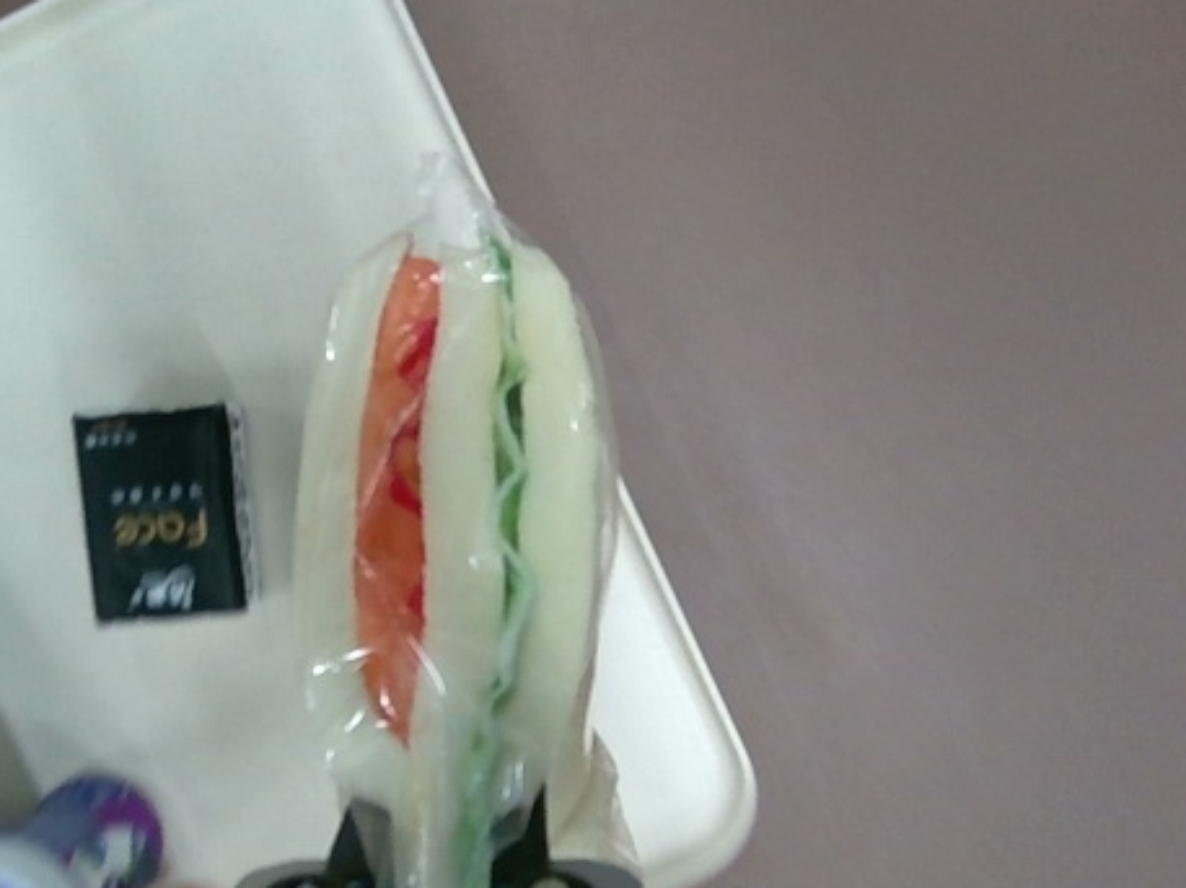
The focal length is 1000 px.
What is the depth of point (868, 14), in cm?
35.1
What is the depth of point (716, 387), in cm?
35.9
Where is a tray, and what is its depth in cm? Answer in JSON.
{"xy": [104, 205], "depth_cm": 36.2}
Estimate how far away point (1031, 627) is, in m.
0.358
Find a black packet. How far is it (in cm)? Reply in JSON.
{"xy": [161, 472], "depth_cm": 33.8}
